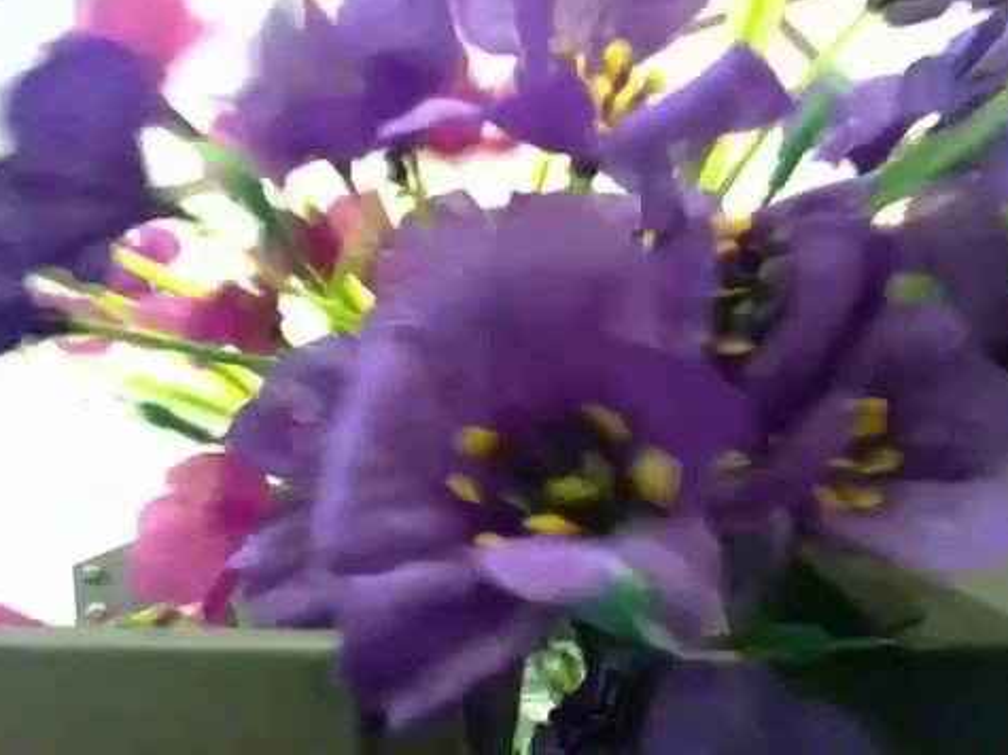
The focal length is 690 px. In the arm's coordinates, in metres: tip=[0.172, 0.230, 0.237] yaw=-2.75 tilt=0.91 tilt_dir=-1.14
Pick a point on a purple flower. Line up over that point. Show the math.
Purple flower: at (529, 437)
Going straight down, the gripper lands at: (632, 499)
Gap right in the image ≈ -0.012 m
Gap up in the image ≈ -0.009 m, ignoring height (the point only appears above the landing spot because of the viewpoint)
Image right, in the arm's axes = (cos(yaw), sin(yaw)) = (cos(-2.75), sin(-2.75)) = (-0.924, -0.382)
Image up, in the arm's axes = (-sin(yaw), cos(yaw)) = (0.382, -0.924)
Move = gap right × image right + gap up × image up = -0.012 × (-0.924, -0.382) + (-0.009) × (0.382, -0.924) = (0.008, 0.013) m
Target = tip + move = (0.172, 0.230) + (0.008, 0.013) = (0.180, 0.243) m
Length of the move = √(0.008² + 0.013²) = 0.015 m
Already lined up (within 0.02 m)? 0.015 < 0.02, so yes
